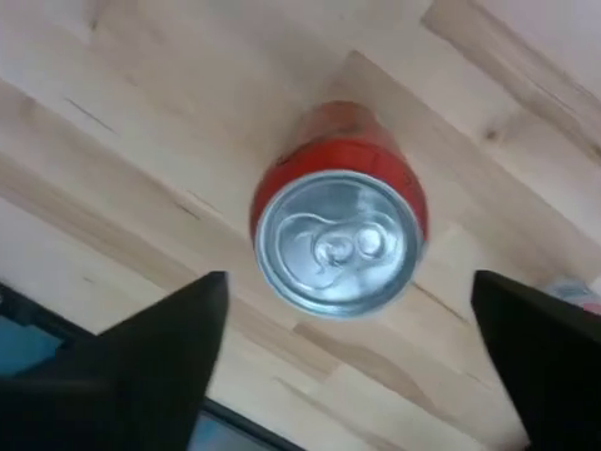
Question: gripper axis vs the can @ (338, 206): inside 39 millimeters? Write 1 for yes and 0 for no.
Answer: 1

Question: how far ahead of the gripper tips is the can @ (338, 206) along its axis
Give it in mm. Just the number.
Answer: 27

